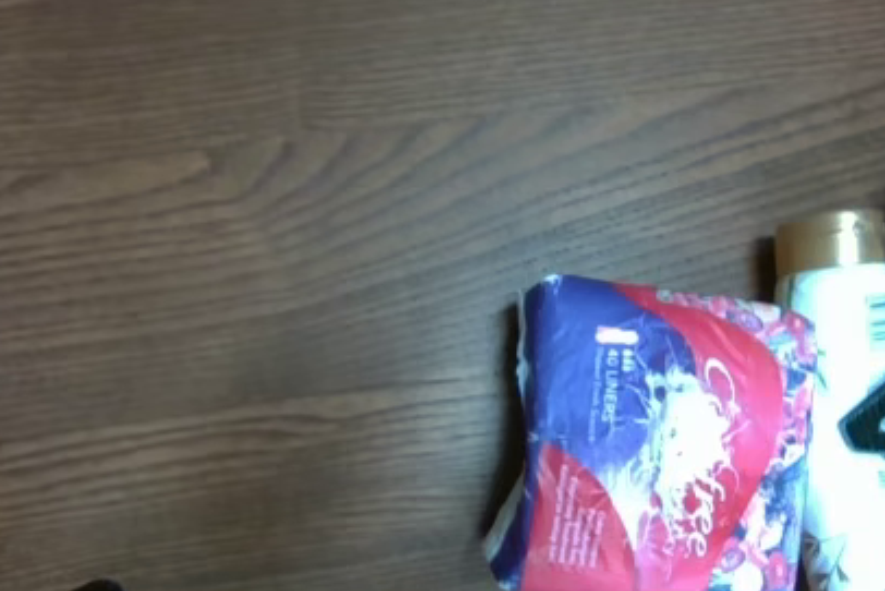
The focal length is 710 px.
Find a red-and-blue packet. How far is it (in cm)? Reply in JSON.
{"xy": [648, 520], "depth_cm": 28.0}
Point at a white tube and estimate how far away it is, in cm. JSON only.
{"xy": [870, 491], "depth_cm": 31.0}
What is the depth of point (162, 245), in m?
0.332
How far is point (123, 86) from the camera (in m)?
0.336
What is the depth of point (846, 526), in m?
0.308
